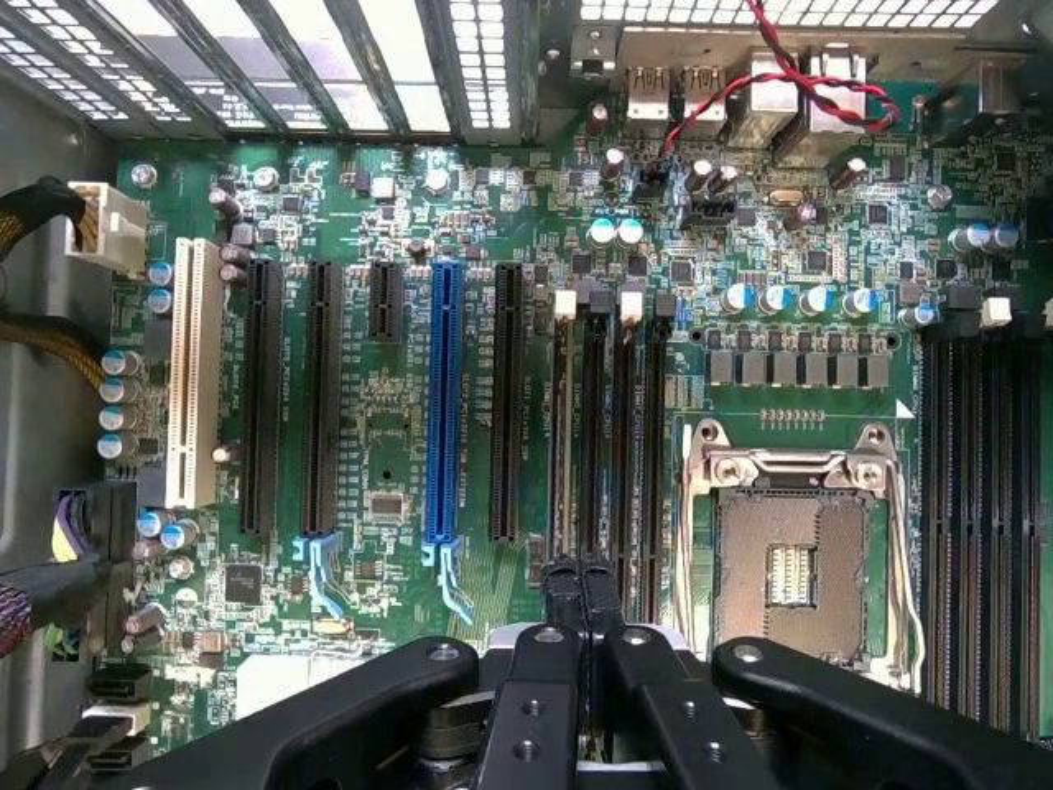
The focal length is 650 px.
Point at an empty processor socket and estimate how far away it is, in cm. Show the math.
Pixel: (793, 568)
Endpoints: (719, 570), (862, 578)
Size in the image = √((862 − 719)² + (578 − 570)²) = 143 px
Real size ≈ 4.7 cm
Distance from the camera = focal length × real size ÷ size in the image = 650 × 4.7 ÷ 143 = 21.4 cm
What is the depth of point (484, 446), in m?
0.22
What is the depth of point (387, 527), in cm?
21.6
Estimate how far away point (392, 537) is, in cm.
21.6
